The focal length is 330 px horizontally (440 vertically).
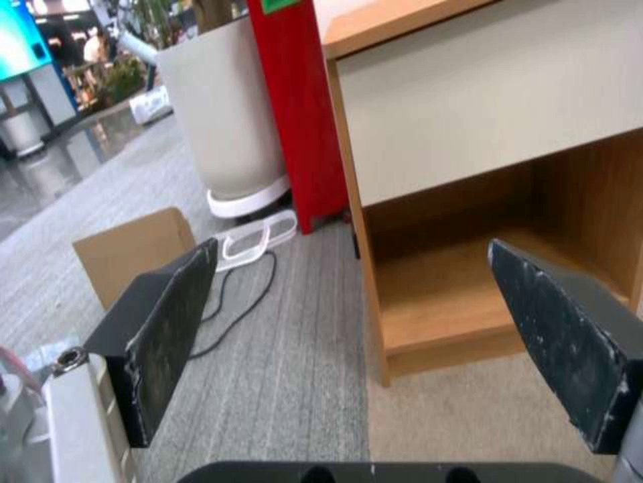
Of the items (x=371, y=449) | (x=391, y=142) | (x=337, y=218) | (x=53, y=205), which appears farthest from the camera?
(x=53, y=205)

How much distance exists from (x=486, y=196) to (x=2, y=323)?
1673mm

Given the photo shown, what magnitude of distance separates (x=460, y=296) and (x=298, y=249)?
1.686ft

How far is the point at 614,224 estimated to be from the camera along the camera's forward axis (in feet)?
1.62

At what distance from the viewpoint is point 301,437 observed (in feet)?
1.83

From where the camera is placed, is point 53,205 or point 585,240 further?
point 53,205

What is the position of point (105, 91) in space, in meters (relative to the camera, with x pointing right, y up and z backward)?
(-3.604, 1.856, -5.391)

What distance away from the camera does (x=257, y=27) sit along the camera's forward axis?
0.81 meters

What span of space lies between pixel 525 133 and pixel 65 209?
2.59m

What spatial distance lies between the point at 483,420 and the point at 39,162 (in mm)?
5078

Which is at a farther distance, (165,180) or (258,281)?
(165,180)

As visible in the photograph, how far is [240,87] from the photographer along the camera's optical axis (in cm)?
96.1

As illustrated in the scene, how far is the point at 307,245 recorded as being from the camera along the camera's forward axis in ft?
3.22

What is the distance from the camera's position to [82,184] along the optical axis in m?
2.50

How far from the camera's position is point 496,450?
1.519 ft

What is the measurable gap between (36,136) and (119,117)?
1.08 meters

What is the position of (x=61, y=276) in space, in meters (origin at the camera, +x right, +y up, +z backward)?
(-1.092, -0.114, -1.357)

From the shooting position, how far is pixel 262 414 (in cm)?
60.8

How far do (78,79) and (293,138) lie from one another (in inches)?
238.54

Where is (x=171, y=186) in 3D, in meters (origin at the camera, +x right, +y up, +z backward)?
(-0.843, 0.227, -1.821)

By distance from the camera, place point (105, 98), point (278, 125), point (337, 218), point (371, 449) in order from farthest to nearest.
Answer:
point (105, 98) → point (337, 218) → point (278, 125) → point (371, 449)

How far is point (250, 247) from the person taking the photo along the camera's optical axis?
105.1cm

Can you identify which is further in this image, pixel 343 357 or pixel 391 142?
pixel 343 357
